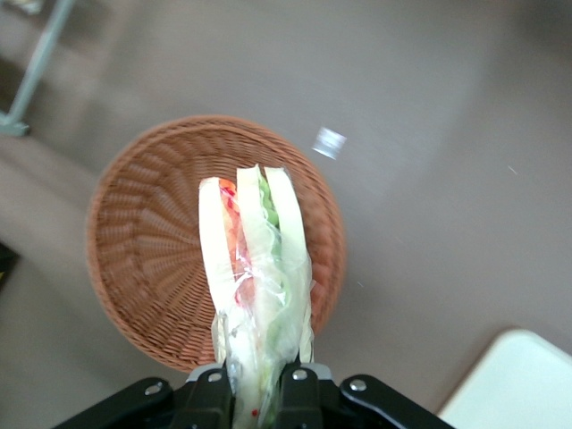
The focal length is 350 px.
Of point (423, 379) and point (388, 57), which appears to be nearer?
point (388, 57)

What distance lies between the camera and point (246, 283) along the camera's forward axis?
0.13 m

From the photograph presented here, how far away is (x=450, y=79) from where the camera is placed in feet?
1.31

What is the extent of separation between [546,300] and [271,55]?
444 mm

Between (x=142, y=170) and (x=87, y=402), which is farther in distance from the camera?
(x=87, y=402)

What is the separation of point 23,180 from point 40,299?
16.2 cm

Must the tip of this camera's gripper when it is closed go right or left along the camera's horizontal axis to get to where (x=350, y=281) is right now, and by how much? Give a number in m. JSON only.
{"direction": "right", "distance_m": 0.090}

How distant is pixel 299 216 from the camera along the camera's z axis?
0.16m

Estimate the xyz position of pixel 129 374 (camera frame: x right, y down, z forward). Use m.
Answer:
(-0.218, 0.211, 0.471)

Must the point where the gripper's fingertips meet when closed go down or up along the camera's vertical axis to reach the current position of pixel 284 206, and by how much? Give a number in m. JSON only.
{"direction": "up", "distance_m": 0.058}

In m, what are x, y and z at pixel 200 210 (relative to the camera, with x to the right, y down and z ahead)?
(-0.040, -0.004, 0.159)

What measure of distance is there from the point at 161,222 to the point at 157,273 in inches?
2.53

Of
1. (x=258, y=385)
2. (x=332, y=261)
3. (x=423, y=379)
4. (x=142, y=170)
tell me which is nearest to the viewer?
(x=258, y=385)

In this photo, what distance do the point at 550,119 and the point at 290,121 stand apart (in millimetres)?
300

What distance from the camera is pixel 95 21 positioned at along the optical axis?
0.42m

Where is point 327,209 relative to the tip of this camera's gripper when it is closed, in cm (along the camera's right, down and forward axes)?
(5.3, -6.3, 20.3)

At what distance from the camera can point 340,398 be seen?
0.11m

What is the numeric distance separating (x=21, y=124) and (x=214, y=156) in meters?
0.26

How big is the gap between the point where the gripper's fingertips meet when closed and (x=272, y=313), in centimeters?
4.1

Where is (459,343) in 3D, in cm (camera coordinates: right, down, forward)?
(21.4, 15.5, 43.0)

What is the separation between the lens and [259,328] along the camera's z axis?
0.404 ft

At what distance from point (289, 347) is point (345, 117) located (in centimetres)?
34.0

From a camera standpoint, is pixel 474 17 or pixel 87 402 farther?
pixel 87 402

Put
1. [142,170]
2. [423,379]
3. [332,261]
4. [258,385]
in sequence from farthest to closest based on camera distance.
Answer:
[423,379] → [142,170] → [332,261] → [258,385]

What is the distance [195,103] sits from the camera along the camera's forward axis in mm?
425

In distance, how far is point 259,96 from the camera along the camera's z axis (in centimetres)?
41.8

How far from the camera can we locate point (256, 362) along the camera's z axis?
11.8cm
